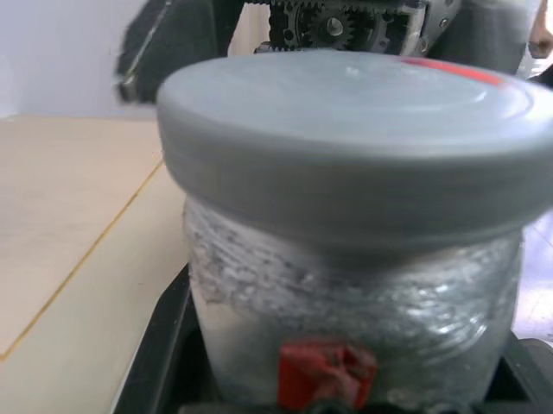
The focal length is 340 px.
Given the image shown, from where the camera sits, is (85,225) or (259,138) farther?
(85,225)

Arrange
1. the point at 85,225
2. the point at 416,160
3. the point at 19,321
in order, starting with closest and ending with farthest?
the point at 416,160 → the point at 19,321 → the point at 85,225

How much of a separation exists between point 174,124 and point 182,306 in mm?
35

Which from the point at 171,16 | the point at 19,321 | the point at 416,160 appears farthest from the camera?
the point at 19,321

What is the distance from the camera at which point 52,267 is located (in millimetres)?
305

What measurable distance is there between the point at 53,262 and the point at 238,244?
32.1 cm

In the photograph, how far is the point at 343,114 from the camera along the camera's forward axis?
0.060 meters

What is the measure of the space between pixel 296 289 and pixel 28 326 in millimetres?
283

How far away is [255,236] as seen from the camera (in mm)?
62

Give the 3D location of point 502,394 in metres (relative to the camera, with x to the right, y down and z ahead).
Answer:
(0.042, 0.035, 0.062)

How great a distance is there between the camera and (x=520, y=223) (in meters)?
0.063

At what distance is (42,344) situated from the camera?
0.241 m

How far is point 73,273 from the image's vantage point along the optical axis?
0.981 ft

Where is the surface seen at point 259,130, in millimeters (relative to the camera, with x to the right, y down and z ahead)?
(-3, -13, 57)

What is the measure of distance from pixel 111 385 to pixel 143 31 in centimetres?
22.1

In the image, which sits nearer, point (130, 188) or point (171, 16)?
point (171, 16)

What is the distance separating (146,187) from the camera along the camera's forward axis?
419 mm

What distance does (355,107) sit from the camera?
62 mm

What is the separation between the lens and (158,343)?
6.0 cm

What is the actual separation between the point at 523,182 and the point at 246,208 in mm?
50

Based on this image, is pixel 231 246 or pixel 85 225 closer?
pixel 231 246

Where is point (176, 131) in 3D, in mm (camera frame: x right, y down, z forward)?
(-18, -14, 63)

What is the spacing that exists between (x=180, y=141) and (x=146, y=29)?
29 mm
